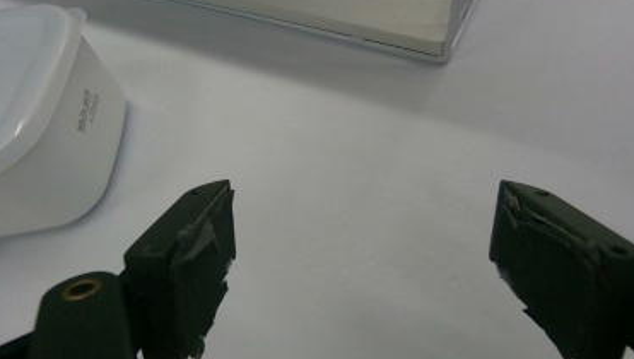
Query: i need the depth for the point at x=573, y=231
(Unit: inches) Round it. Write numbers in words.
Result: three inches
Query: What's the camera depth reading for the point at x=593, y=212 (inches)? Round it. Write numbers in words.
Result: seven inches
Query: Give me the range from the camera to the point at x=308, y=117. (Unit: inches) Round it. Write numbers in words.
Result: nine inches
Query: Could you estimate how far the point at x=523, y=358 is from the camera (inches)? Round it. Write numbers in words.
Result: six inches
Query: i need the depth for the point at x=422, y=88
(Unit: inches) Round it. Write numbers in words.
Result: nine inches
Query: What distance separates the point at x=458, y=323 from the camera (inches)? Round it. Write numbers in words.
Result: six inches
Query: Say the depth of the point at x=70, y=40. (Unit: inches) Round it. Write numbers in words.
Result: eight inches
